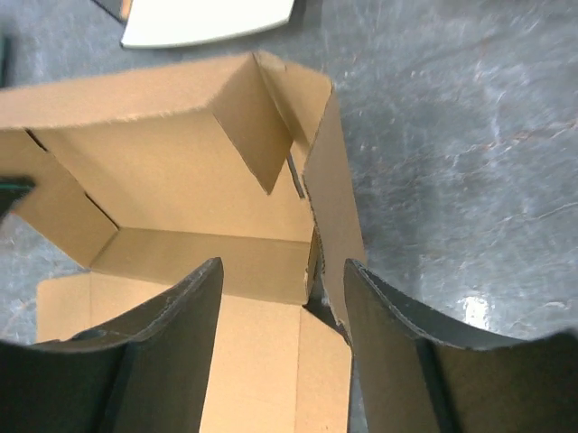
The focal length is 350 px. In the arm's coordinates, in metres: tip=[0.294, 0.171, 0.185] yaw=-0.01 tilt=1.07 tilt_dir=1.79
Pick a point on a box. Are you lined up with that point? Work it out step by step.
Box: pixel (165, 169)
Going straight down, the gripper lands at: (361, 270)
Offset right in the image ≈ -0.147 m
Offset up in the image ≈ 0.086 m
Image right, in the arm's axes = (cos(yaw), sin(yaw)) = (cos(-0.01), sin(-0.01)) = (1.000, -0.010)
Image up, in the arm's axes = (-sin(yaw), cos(yaw)) = (0.010, 1.000)
Move = offset right * image right + offset up * image up = -0.147 * (1.000, -0.010) + 0.086 * (0.010, 1.000) = (-0.146, 0.087) m
New position = tip + move = (0.294, 0.171) + (-0.146, 0.087) = (0.148, 0.258) m
Distance to move = sqrt((-0.146)^2 + 0.087^2) = 0.170 m
Lined up (within 0.02 m)? 0.170 >= 0.02, so no
